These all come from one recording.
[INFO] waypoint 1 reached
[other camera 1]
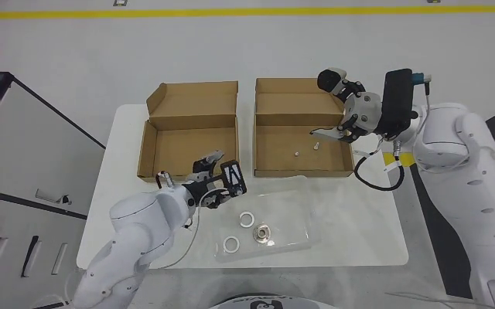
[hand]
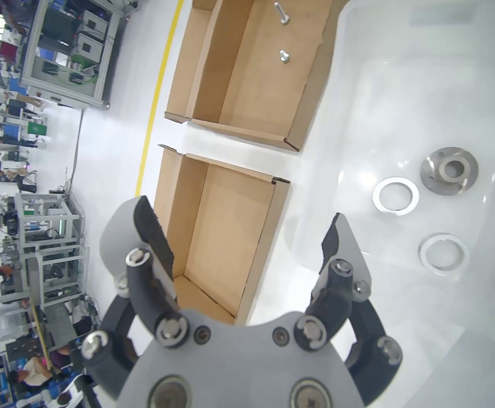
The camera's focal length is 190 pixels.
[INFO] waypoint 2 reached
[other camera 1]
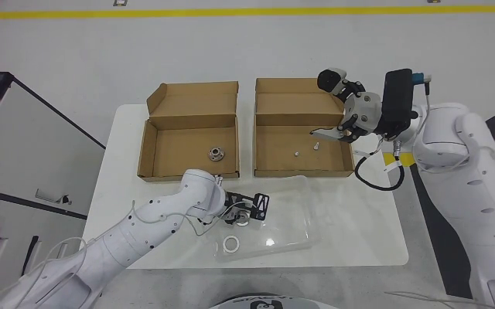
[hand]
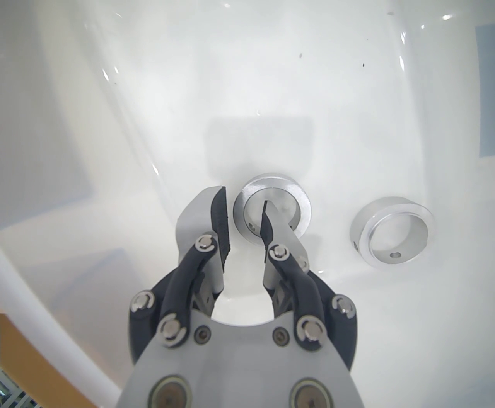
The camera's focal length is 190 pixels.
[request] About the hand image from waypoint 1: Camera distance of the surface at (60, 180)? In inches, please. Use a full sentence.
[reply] The image puts the surface at (60, 180) at a depth of 156.7 inches.
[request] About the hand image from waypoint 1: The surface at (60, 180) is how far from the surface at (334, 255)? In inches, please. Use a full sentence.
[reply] The actual distance between the surface at (334, 255) and the surface at (60, 180) is close to 225.9 inches.
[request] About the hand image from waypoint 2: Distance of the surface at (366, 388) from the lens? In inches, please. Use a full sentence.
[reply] The surface at (366, 388) sits 7.4 inches from the camera.
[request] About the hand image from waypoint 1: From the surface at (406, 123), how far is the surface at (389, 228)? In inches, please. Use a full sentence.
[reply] The straight-line distance between the surface at (406, 123) and the surface at (389, 228) is 5.5 inches.
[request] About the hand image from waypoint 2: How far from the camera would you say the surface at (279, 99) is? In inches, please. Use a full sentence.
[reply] The range from the camera to the surface at (279, 99) is 4.4 inches.
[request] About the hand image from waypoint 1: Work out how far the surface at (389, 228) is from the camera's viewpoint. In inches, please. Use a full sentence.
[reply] From the lens, the surface at (389, 228) is about 9.4 inches away.
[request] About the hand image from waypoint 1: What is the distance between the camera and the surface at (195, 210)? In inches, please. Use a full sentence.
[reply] The image puts the surface at (195, 210) at a depth of 17.3 inches.
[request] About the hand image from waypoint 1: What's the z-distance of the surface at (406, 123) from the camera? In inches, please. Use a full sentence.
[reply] The surface at (406, 123) is at a depth of 8.9 inches.
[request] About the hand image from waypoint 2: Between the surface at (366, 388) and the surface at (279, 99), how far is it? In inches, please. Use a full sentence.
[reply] The surface at (366, 388) lies at a distance from the surface at (279, 99) of about 12.0 inches.
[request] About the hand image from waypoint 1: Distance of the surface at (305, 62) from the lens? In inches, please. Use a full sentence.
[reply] The distance from the camera to the surface at (305, 62) comes out to 11.6 inches.
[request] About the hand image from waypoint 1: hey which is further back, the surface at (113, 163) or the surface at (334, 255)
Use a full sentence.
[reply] Of the surface at (113, 163) and the surface at (334, 255), the one farther from the camera is the surface at (113, 163).
